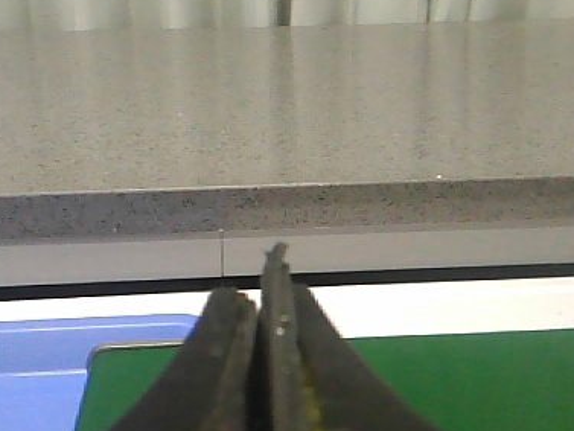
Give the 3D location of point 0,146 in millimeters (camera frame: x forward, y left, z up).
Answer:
(681, 263, 63)

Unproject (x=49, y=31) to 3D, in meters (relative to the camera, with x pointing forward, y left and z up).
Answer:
(1.134, 0.367, 0.284)

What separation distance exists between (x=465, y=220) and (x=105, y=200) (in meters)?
0.292

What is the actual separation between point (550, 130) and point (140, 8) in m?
0.687

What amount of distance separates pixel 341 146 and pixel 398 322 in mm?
174

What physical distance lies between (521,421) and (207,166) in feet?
1.112

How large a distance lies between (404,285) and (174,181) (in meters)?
0.208

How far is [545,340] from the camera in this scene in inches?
17.65

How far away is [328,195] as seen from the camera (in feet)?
1.986

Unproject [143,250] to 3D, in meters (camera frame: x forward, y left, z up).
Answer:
(0.614, 0.117, -0.029)

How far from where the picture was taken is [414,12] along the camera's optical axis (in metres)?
1.174

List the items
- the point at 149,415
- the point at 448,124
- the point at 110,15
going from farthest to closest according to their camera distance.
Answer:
the point at 110,15 → the point at 448,124 → the point at 149,415

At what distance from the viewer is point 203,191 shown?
594 millimetres

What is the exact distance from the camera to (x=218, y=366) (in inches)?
3.43

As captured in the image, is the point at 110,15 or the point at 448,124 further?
the point at 110,15

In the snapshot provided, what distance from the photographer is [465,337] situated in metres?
0.454

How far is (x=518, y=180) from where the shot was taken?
1.997ft

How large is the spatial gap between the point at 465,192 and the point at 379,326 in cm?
13.1

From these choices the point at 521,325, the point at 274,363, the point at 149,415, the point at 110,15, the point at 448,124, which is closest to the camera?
the point at 149,415

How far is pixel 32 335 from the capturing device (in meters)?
0.520

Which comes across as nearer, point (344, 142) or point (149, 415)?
point (149, 415)

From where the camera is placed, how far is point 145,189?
0.593m

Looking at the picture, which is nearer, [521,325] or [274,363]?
[274,363]
